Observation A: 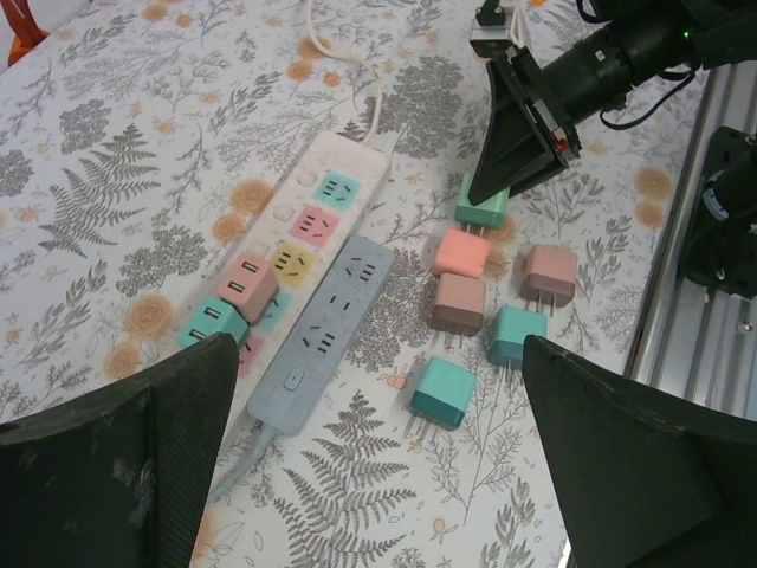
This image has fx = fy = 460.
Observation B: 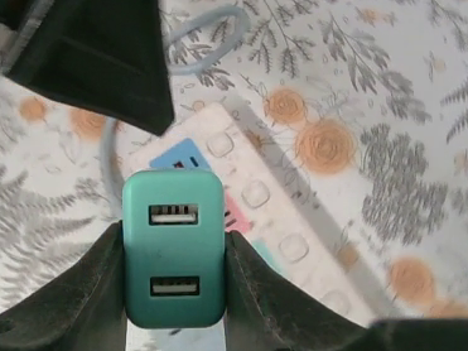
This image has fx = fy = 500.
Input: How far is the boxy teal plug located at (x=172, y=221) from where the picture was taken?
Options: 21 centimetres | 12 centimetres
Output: 12 centimetres
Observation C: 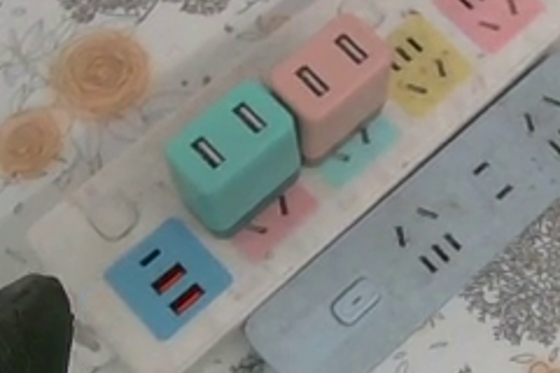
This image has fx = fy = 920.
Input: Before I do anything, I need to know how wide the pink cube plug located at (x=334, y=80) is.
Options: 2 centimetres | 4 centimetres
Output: 4 centimetres
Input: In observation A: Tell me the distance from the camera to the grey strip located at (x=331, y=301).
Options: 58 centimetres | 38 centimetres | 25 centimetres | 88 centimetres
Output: 38 centimetres
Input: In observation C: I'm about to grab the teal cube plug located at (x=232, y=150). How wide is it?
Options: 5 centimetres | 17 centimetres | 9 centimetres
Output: 5 centimetres
